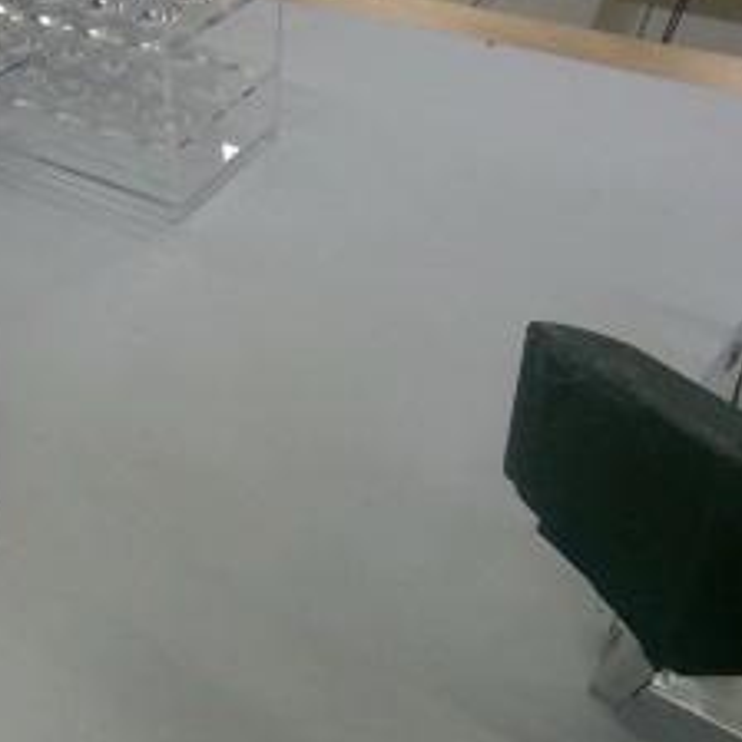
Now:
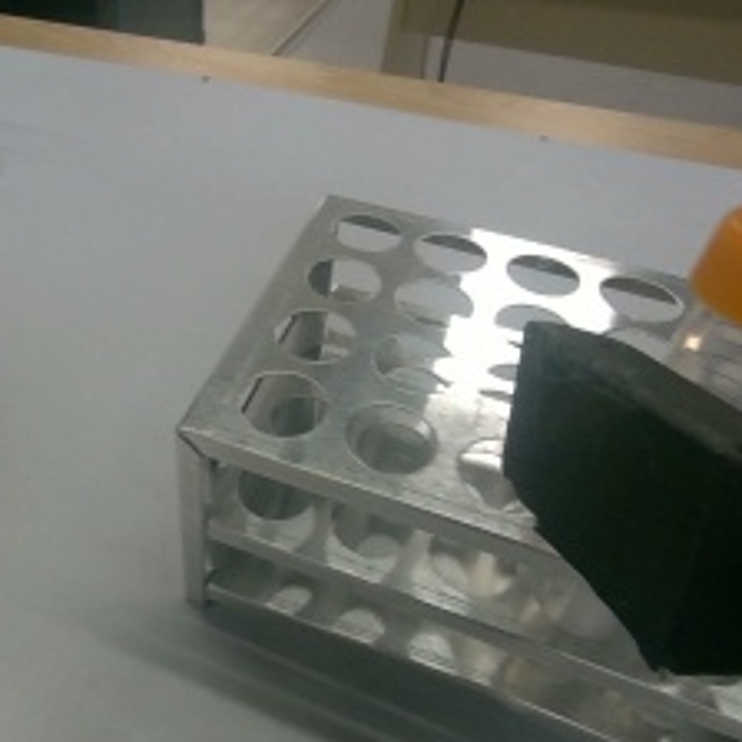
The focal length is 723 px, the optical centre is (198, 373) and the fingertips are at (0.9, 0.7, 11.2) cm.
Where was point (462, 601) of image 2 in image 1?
out of view
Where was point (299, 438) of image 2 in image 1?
out of view
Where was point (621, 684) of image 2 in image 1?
out of view
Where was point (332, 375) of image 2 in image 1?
out of view
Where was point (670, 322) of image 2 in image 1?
out of view
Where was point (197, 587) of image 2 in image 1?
[613, 680]
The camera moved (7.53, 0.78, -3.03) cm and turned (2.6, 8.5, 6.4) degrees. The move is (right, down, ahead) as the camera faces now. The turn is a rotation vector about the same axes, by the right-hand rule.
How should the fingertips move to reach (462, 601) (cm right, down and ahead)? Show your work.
Match in image 1: out of view, so can't triangulate
Estimated depth ≈ 15.3 cm
Right of the camera = (x - centre x) × depth / focal length = (462 - 198) × 15.3 / 723 = 5.6 cm
Down from the camera = (y - centre y) × depth / focal length = (601 - 373) × 15.3 / 723 = 4.8 cm
From the fingertips = (right, down, depth) - fingertips = (5.6, 4.8, 15.3) - (0.9, 0.7, 11.2) = (4.7, 4.1, 4.1) cm
Between the fingers? no
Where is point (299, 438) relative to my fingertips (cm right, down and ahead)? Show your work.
Match in image 1: out of view, so can't triangulate
Estimated depth ≈ 14.7 cm
Right of the camera = (x - centre x) × depth / focal length = (299 - 198) × 14.7 / 723 = 2.1 cm
Down from the camera = (y - centre y) × depth / focal length = (438 - 373) × 14.7 / 723 = 1.3 cm
From the fingertips = (right, down, depth) - fingertips = (2.1, 1.3, 14.7) - (0.9, 0.7, 11.2) = (1.2, 0.6, 3.5) cm
Between the fingers? no
